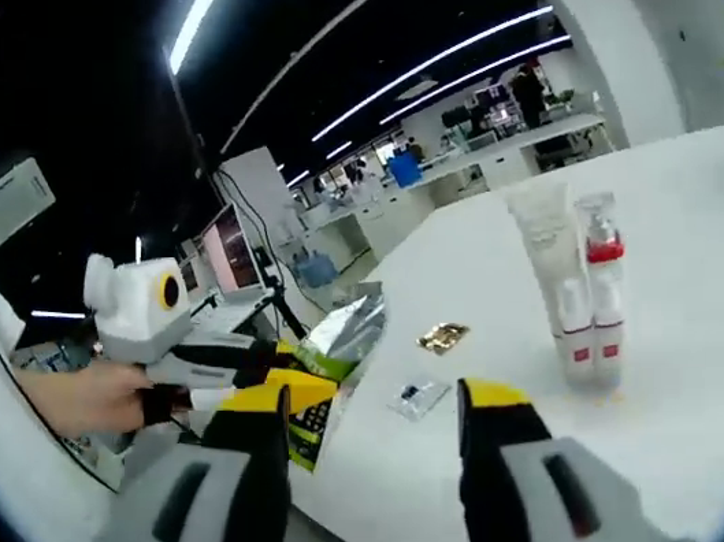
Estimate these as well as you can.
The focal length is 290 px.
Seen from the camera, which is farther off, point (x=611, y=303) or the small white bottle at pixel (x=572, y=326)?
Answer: It's the small white bottle at pixel (x=572, y=326).
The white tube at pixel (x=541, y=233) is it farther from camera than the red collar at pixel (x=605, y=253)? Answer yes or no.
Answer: Yes
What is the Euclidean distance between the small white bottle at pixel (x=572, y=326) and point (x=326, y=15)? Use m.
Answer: Around 3.191 m.
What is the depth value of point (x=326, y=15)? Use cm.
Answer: 199.0 cm or so.
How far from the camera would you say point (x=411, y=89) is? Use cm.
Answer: Estimated at 474.1 cm.
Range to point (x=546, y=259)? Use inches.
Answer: 8.6 in from the camera.
